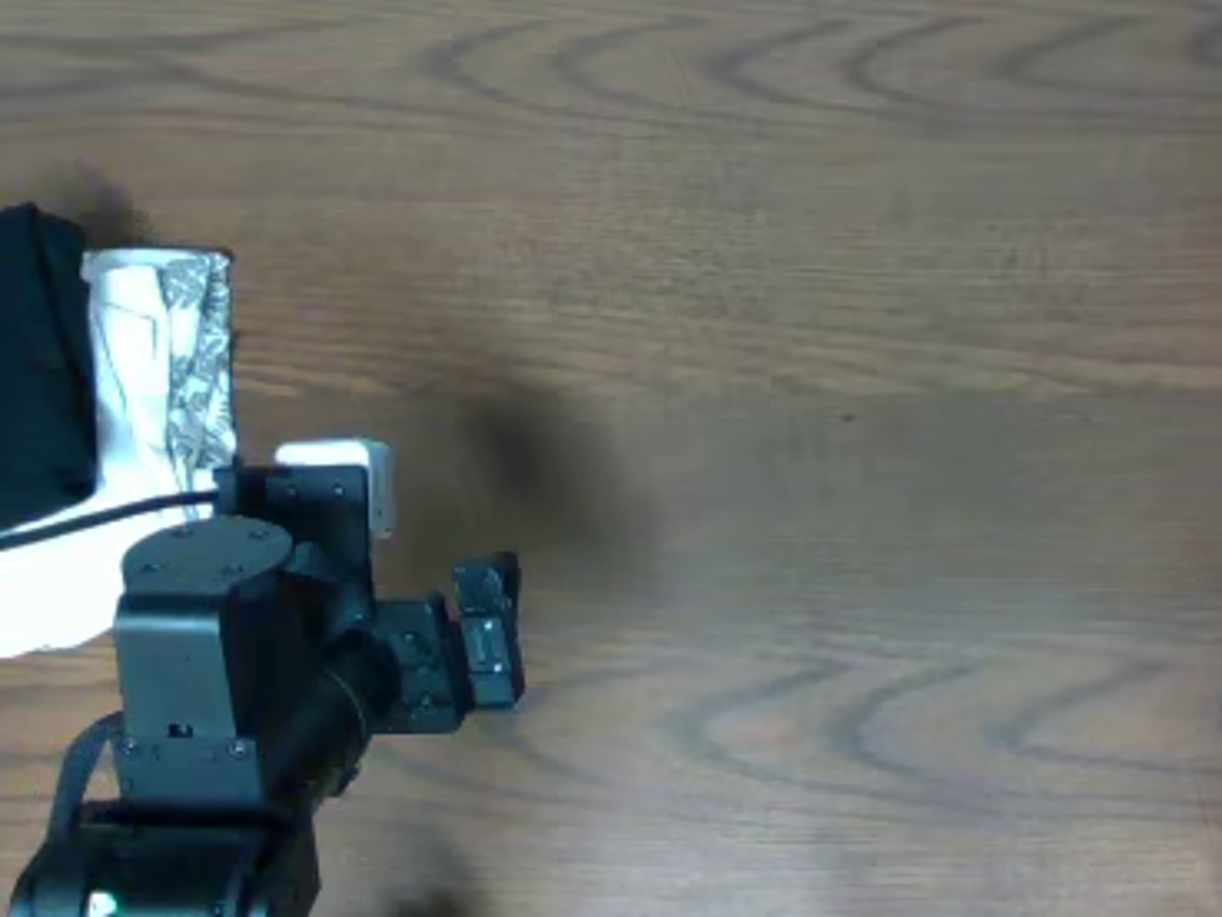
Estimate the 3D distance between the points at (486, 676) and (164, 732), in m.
0.17
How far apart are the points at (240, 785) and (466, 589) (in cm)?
15.1
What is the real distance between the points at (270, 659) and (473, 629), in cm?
12.8
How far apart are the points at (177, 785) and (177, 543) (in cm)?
8.5
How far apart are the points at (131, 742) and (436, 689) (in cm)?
14.7
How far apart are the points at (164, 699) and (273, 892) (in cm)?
7.5
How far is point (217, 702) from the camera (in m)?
0.51
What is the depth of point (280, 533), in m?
0.55
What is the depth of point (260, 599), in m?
0.52
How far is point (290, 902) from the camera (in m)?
0.51
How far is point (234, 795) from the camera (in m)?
0.53
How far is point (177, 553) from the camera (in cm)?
53.3
